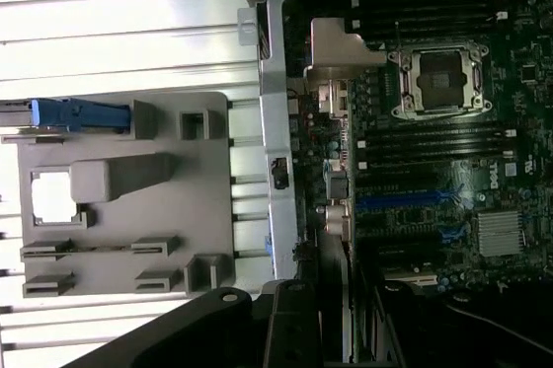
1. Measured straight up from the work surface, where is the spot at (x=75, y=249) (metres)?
0.018 metres.
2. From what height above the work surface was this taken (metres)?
0.408 metres.
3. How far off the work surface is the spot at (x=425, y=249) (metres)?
0.017 metres.
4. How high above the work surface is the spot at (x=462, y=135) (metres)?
0.018 metres.
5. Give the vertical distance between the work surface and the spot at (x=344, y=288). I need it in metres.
0.278 metres.
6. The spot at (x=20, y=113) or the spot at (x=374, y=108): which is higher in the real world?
The spot at (x=20, y=113).
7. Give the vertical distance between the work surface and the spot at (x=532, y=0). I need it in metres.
0.016 metres.
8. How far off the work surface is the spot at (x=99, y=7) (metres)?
0.000 metres.
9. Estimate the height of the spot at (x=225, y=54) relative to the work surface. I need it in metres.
0.000 metres.
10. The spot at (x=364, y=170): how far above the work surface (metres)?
0.018 metres.
